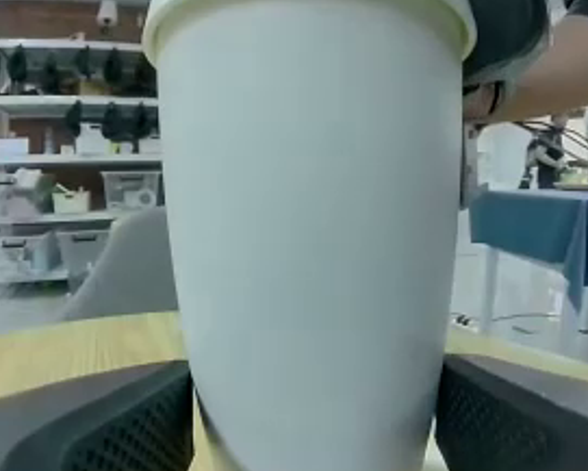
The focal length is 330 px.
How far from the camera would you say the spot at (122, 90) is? ~7.3 ft
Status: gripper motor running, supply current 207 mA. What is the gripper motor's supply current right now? The gripper motor's supply current is 207 mA.
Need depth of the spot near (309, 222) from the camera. ~0.2 ft
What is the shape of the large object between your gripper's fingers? Round, tapering towards the bottom
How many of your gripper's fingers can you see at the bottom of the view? You can see two gripper fingers.
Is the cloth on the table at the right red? No, it's blue.
